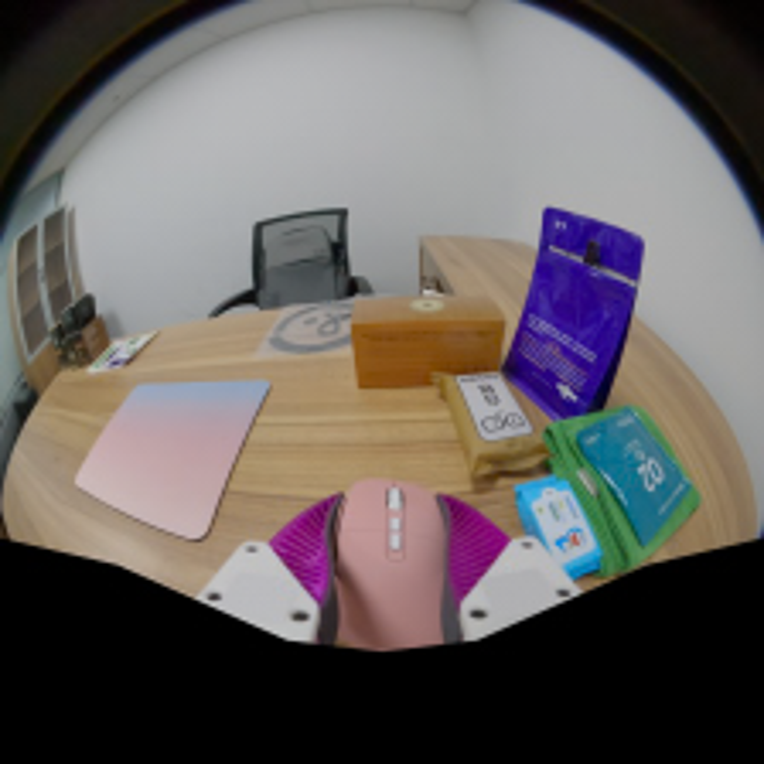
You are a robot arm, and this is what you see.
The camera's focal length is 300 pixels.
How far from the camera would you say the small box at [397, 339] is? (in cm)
28.4
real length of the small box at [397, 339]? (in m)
0.147
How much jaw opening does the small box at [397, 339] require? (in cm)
8.8
